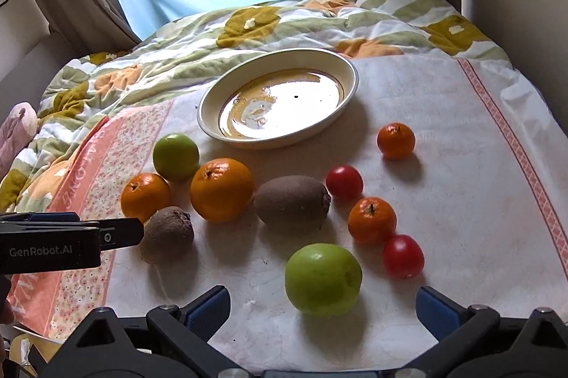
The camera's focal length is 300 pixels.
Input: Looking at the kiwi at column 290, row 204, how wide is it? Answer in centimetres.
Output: 6.4 centimetres
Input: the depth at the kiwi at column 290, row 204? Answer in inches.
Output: 9.3 inches
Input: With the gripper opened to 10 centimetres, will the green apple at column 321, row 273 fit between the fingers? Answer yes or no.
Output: yes
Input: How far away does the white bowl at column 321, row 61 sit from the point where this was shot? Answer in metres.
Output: 0.370 metres
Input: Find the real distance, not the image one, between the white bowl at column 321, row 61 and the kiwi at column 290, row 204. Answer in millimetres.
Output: 242 millimetres
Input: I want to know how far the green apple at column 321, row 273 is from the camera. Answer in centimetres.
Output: 18.7 centimetres
